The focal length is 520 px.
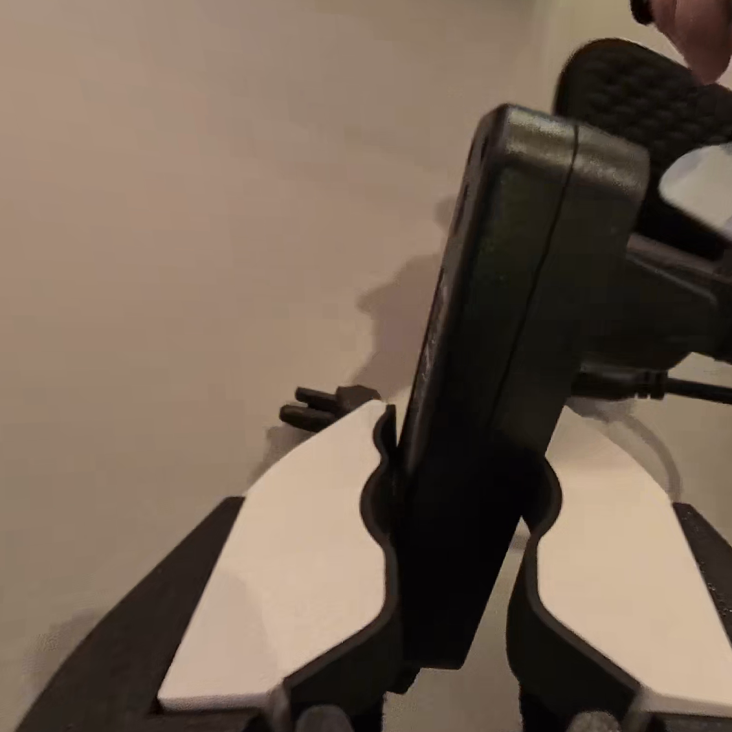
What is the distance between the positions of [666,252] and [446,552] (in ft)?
0.238

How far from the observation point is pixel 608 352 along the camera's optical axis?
9.4cm

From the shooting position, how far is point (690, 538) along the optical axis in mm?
74

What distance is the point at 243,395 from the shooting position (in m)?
0.272

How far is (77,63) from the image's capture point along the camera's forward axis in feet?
1.007

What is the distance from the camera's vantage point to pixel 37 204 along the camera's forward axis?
0.284 metres

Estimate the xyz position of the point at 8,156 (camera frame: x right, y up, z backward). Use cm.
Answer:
(-15.4, 8.9, -28.8)

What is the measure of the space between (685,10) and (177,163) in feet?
0.765

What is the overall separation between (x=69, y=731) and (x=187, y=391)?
21.5cm

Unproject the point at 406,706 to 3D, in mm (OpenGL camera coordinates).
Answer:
(21, -170, -238)

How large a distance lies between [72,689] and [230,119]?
29.8cm

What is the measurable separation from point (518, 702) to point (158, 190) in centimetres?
31.9

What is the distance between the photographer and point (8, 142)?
0.952 ft

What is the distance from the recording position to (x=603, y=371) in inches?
7.05

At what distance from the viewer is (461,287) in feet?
0.262

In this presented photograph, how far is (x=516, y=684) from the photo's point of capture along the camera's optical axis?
247mm

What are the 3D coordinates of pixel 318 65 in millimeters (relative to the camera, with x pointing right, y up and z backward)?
(-20, 164, -331)
